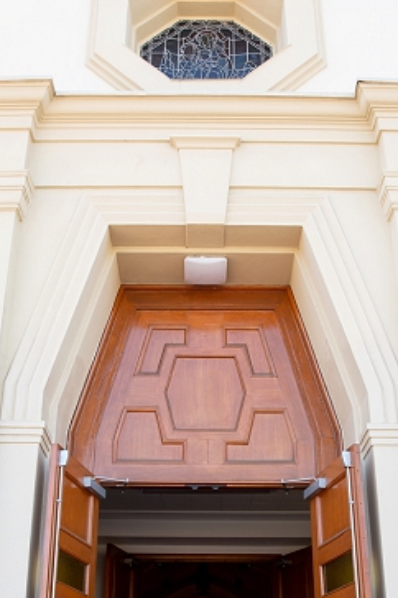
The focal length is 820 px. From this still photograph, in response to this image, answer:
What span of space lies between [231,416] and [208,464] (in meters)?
0.41

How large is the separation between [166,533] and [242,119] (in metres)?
4.47

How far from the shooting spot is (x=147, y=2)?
25.0 feet

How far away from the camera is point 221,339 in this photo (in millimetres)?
6415

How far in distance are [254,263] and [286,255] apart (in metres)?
0.27

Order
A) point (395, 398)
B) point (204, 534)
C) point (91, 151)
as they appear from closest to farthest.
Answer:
point (395, 398) → point (91, 151) → point (204, 534)

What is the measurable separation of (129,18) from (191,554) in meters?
5.33

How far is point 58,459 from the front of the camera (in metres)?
5.23

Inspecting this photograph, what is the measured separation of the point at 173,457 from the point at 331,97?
2.90 meters

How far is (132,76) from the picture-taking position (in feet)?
22.5

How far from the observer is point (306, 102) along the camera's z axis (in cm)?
630

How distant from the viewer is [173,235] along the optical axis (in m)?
6.11

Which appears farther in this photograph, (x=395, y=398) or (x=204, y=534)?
(x=204, y=534)

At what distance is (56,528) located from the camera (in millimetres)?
5010

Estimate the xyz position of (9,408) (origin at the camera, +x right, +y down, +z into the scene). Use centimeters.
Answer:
(-122, 70, 522)

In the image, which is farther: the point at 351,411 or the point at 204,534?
the point at 204,534

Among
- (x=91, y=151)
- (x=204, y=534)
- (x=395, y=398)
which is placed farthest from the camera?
(x=204, y=534)

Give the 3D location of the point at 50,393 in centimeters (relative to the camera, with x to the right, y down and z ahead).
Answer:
(-100, 63, 546)

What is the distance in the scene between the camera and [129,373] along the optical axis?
20.5 ft

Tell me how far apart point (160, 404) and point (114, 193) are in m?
1.59

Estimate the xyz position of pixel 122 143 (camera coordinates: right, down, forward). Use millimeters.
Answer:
(-568, -1142, 6296)

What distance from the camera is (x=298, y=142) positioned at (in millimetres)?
6289

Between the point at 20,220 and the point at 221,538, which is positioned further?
the point at 221,538
